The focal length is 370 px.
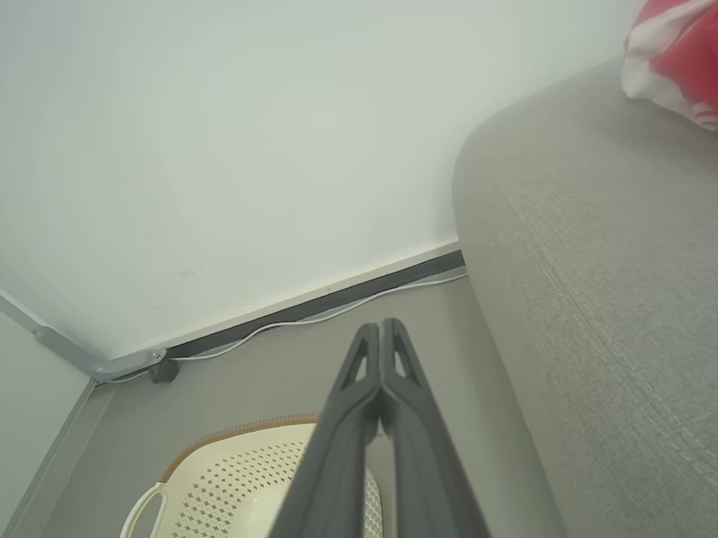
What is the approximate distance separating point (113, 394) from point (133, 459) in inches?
10.81

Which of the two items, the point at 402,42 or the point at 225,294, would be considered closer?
the point at 402,42

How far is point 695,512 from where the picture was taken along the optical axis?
0.452 feet

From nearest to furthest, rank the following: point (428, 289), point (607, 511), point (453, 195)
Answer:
1. point (607, 511)
2. point (453, 195)
3. point (428, 289)

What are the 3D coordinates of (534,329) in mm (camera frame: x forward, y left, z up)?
(262, -128, -44)

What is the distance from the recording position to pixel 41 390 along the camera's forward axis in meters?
0.804

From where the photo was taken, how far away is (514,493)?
0.435 m

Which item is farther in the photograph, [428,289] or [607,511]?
[428,289]

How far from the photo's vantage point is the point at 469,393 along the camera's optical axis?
56.6 cm

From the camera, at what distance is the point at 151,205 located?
70.7cm

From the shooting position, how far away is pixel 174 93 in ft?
1.934

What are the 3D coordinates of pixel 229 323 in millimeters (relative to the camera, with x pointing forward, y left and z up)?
(890, 310, -131)

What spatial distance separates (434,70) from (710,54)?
1.418ft

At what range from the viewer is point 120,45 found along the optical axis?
0.548 metres

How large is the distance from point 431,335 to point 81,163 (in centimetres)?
68.3

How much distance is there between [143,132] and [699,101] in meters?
0.701

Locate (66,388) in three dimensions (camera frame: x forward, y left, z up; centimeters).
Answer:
(85.7, 68.8, -28.0)

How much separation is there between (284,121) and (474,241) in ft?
1.271

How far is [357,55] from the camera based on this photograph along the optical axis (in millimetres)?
565

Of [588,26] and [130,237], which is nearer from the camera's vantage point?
[588,26]

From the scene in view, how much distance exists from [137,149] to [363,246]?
1.411 feet

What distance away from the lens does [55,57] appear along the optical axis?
0.553 metres

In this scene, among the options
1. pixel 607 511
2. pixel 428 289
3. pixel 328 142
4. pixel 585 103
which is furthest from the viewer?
pixel 428 289
